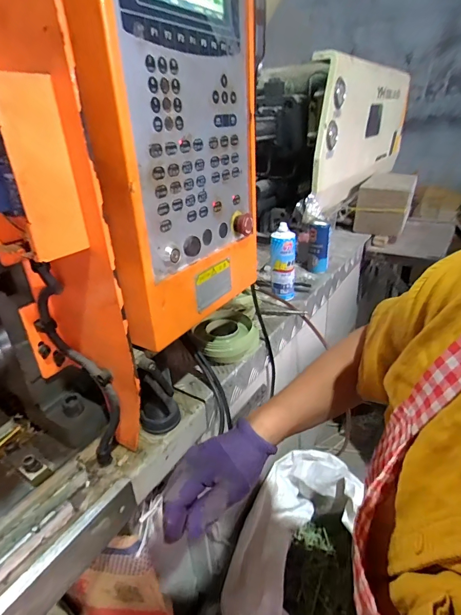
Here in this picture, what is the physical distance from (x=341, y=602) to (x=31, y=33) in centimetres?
121.2

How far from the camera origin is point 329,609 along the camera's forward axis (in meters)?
0.86

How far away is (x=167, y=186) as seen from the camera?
465 millimetres

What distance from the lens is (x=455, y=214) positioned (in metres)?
2.45

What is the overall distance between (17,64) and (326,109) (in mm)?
894

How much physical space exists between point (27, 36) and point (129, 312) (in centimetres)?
30.9

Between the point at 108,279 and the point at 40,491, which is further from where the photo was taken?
the point at 40,491

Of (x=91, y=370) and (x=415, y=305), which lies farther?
(x=91, y=370)

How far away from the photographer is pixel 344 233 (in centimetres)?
144.1

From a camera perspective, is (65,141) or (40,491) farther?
(40,491)

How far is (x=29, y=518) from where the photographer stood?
476 millimetres

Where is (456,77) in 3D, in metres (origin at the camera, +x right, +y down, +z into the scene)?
(1.398, -1.424, 2.231)

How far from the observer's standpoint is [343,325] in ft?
4.82

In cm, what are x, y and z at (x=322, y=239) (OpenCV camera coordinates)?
(27.5, -20.2, 107.9)

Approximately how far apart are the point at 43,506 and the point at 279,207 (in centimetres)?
111.2

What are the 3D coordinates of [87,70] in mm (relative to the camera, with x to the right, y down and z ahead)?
(-148, -246, 373)

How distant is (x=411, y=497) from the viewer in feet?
0.89

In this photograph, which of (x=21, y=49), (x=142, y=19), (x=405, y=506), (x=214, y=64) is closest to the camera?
(x=405, y=506)

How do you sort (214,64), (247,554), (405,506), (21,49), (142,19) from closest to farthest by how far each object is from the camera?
(405,506) → (21,49) → (142,19) → (214,64) → (247,554)

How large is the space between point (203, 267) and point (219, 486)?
31.4 centimetres

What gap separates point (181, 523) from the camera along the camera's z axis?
1.156 ft

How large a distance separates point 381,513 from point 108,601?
68.2 centimetres

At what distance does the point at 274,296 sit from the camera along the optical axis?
0.96 m
